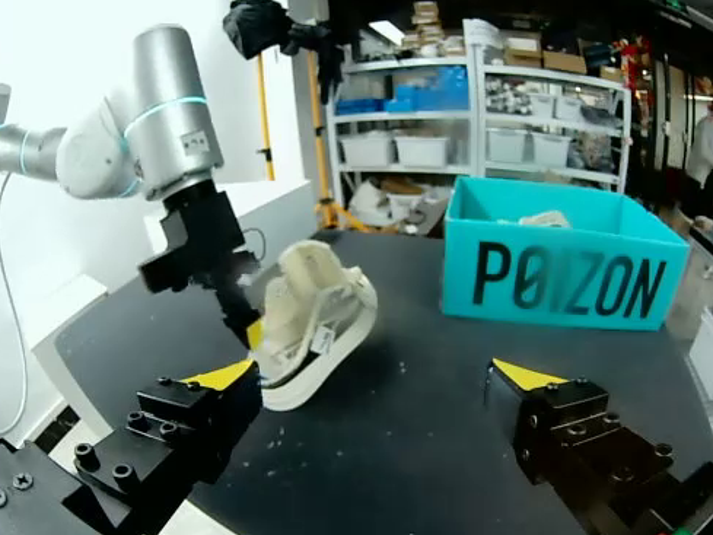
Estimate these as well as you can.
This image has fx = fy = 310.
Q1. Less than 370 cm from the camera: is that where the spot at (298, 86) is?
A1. yes

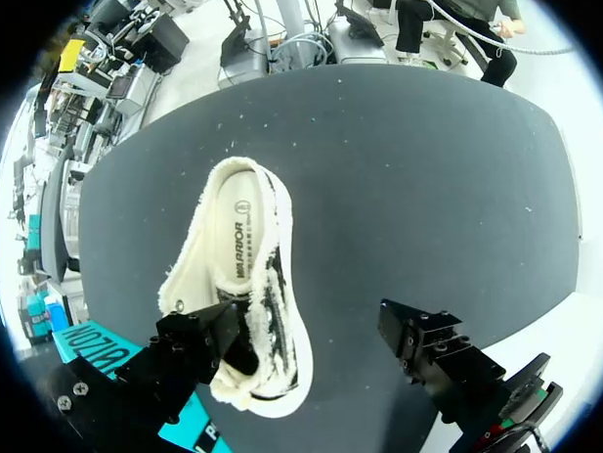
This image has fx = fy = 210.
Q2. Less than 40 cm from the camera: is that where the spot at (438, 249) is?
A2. yes

